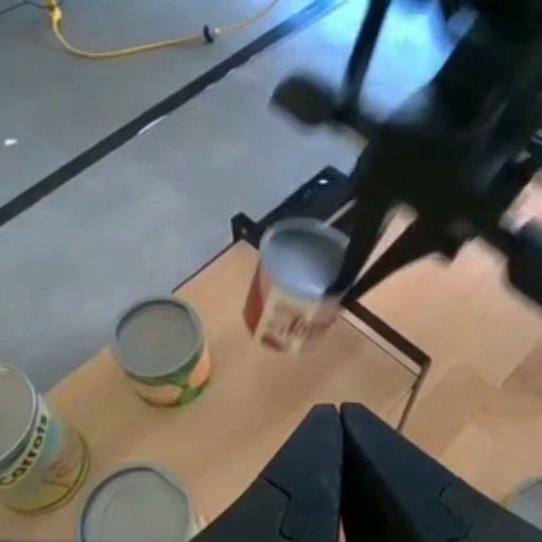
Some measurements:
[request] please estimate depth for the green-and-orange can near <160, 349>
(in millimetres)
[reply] 406 millimetres from the camera.
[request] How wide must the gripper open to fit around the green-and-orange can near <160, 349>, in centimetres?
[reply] Maybe 5.9 centimetres.
